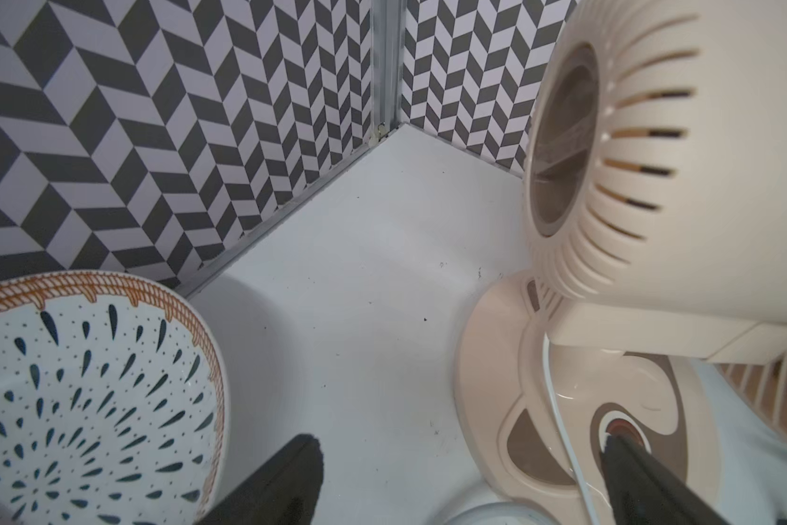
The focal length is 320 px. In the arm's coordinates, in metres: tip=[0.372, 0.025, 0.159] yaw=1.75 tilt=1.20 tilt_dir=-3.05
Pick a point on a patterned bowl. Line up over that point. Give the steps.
Patterned bowl: pixel (90, 401)
Going straight down, the gripper lands at: (380, 493)
Error right in the image ≈ -0.188 m
Error up in the image ≈ 0.040 m
Image right, in the arm's axes = (cos(yaw), sin(yaw)) = (cos(1.75), sin(1.75)) = (-0.178, 0.984)
Image up, in the arm's axes = (-sin(yaw), cos(yaw)) = (-0.984, -0.178)
Move = error right × image right + error up × image up = -0.188 × (-0.178, 0.984) + 0.040 × (-0.984, -0.178) = (-0.006, -0.192) m
Goal = tip + move = (0.372, 0.025) + (-0.006, -0.192) = (0.366, -0.167) m
Length of the move = √((-0.006)² + (-0.192)²) = 0.192 m
Already lined up (within 0.02 m)? 0.192 ≥ 0.02, so no
